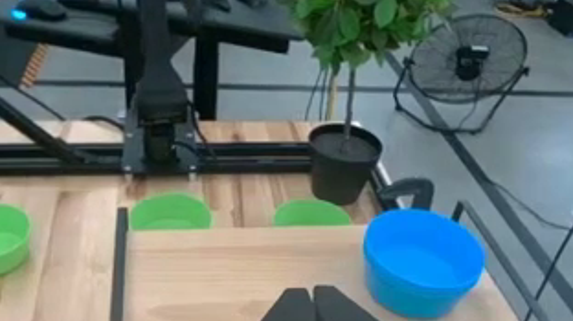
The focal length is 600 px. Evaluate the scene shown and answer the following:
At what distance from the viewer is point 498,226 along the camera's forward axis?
93.07 inches

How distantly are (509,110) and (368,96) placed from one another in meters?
0.756

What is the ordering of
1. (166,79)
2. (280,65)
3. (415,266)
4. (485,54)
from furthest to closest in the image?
(280,65), (485,54), (166,79), (415,266)

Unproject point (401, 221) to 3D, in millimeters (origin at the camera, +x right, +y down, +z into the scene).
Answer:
(121, 65, 637)

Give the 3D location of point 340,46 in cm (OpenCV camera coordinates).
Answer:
(6.8, -14.4, 78.4)

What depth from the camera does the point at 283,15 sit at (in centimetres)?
129.7

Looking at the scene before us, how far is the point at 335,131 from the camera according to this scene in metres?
1.010

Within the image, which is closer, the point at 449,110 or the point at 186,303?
the point at 186,303

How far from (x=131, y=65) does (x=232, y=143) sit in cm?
39.6

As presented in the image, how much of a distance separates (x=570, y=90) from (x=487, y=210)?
146.7 cm

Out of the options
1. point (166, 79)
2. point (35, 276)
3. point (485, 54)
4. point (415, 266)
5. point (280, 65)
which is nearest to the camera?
point (415, 266)

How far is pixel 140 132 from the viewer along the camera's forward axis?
102.2 cm

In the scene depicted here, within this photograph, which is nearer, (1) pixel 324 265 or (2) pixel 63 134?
(1) pixel 324 265

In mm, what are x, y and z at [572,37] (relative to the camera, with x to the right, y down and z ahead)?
(1975, -843, 4302)

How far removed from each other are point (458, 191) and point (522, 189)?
0.300 meters

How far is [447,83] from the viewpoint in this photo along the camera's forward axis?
117.32 inches

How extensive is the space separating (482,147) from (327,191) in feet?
6.846

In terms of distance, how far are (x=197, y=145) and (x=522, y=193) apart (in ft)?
6.406

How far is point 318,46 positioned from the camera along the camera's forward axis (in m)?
0.797

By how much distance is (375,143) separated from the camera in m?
0.986

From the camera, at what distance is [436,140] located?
289.5cm

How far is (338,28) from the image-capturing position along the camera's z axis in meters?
0.772

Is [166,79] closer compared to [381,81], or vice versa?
[166,79]
